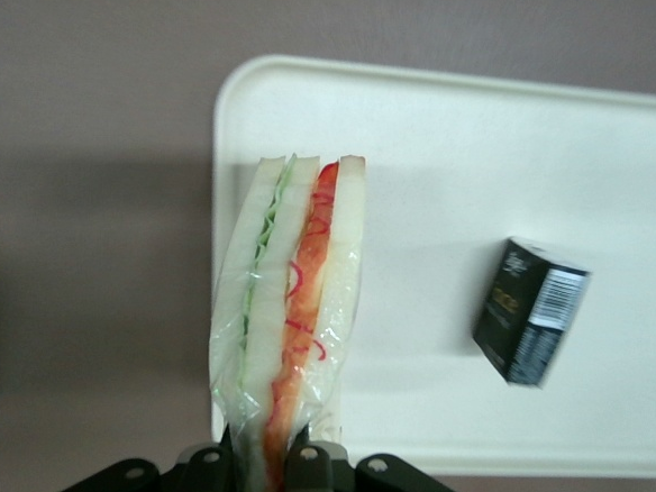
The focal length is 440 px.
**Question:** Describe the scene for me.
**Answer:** A gripper at the bottom of the view is at the end of a wrapped sandwich, which lies over the left side of a white tray. A small dark box with a barcode sits further right on the tray. The tray rests on a plain grayish-brown surface.

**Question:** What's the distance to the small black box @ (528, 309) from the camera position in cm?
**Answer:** 23.8

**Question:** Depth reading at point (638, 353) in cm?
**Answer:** 31.1

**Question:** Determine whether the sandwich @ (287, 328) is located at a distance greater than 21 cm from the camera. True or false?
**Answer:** False.

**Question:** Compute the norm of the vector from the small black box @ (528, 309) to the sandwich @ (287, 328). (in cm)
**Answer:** 16.0

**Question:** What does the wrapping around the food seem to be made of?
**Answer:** Clear plastic film

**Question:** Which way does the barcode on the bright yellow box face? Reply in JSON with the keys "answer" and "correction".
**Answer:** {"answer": null, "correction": "The box with the barcode is black or very dark, not bright yellow."}

